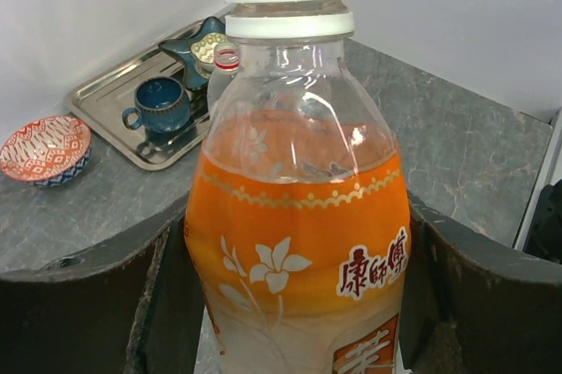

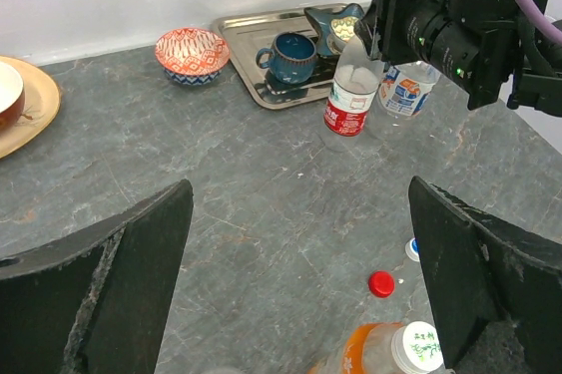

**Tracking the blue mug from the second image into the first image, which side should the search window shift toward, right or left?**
Left

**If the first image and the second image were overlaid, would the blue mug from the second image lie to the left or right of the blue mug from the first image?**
Right

